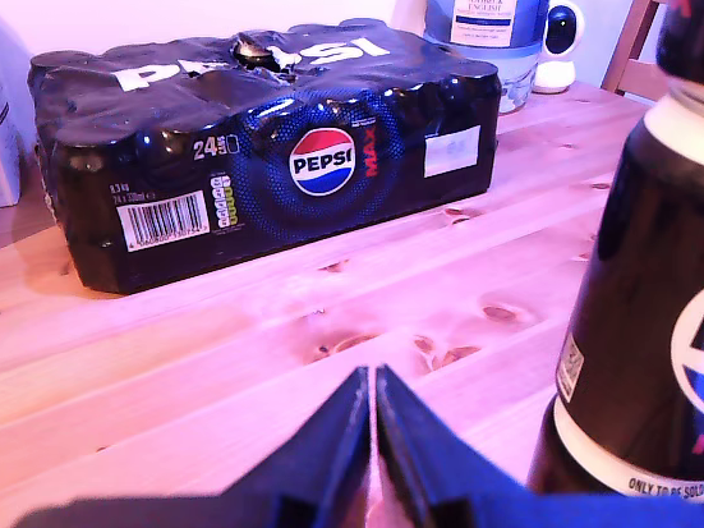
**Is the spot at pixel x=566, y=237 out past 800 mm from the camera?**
Nope

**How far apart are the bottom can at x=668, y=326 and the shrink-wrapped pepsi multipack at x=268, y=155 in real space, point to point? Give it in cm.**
33.8 cm

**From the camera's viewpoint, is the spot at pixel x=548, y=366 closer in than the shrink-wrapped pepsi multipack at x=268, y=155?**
Yep

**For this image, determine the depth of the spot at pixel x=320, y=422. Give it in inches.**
Around 4.0 in.

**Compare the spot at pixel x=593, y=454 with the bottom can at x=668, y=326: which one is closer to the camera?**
That's the bottom can at x=668, y=326.

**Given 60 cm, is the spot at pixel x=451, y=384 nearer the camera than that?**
Yep

